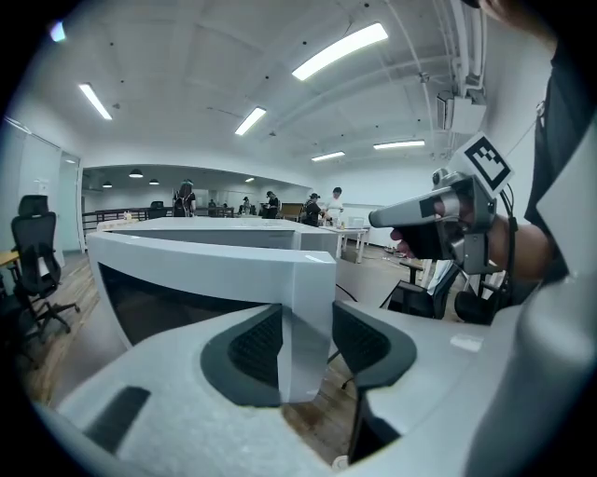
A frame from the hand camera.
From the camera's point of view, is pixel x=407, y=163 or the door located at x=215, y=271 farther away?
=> Pixel x=407, y=163.
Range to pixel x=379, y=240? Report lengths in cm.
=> 475.9 cm.
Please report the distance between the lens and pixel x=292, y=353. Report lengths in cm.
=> 8.1 cm.
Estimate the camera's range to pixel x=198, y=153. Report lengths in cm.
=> 305.3 cm.
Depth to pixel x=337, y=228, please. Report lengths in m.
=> 2.605 m.
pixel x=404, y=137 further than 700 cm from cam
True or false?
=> False.
